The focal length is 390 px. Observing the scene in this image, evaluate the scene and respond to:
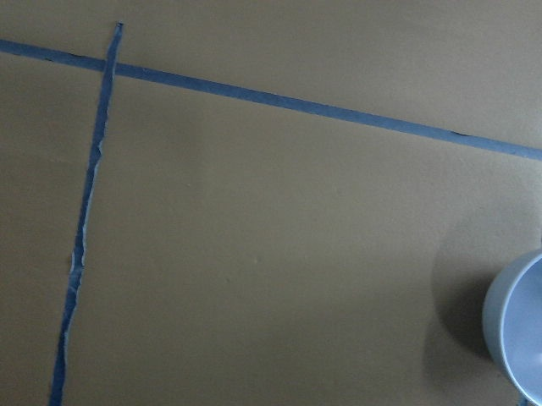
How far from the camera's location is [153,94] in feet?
1.049

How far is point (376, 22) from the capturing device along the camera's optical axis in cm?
34.1

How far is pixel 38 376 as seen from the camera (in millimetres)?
306

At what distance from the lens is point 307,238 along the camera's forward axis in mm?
332

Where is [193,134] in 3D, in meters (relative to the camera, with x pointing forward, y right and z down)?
(0.323, -0.064, -0.058)

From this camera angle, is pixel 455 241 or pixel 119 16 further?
pixel 455 241

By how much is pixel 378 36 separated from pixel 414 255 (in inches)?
7.56

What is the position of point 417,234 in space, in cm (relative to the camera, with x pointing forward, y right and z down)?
(34.2, 12.7, 2.6)

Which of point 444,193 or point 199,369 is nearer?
point 199,369

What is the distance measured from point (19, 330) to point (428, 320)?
13.20 inches

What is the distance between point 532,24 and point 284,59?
0.767 feet

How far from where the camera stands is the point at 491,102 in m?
0.352

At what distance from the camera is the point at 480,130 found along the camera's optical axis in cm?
35.1

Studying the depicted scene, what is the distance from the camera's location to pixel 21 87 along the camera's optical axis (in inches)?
12.17

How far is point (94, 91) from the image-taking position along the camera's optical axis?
0.315 meters

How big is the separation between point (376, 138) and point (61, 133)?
25.8 cm

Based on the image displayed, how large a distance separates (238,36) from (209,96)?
0.056 m

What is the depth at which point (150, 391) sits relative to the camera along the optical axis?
0.315 meters

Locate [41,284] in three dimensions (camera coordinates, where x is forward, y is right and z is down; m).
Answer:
(0.308, -0.180, 0.062)

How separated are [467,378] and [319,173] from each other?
22.2cm

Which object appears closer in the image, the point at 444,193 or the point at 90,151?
the point at 90,151
